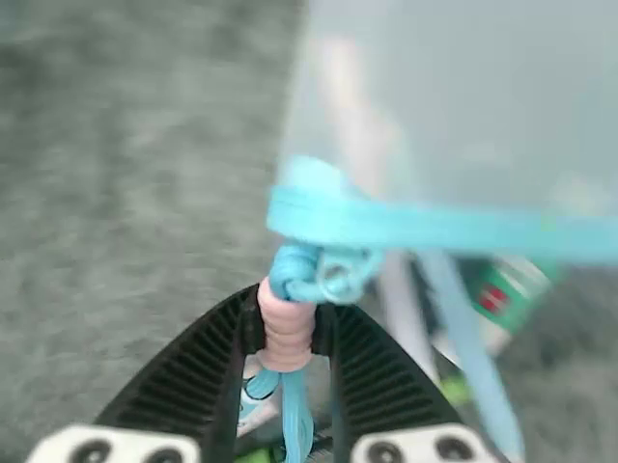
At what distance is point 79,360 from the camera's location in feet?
0.572

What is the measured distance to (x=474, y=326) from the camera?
172 millimetres

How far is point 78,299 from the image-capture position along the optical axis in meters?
0.168

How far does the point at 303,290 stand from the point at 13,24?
0.429ft

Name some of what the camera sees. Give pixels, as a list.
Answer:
- teal cord (311, 275)
- teal zip band (444, 231)

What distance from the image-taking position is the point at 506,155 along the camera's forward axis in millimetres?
163

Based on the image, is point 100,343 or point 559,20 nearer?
point 559,20

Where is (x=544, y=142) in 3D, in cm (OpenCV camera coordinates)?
(8.4, -3.3, 16.3)

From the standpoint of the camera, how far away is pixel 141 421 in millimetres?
79

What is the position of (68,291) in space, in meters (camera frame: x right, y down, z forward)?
(-0.095, 0.023, 0.166)

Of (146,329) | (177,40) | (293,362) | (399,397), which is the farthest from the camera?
(146,329)

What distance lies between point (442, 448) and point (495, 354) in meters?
0.123

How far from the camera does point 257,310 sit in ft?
0.382

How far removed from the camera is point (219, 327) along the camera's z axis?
0.360 ft

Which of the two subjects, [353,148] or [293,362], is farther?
[353,148]

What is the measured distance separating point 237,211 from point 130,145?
0.043 metres

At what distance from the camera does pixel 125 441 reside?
0.238 feet

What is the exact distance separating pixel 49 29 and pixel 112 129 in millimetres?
36
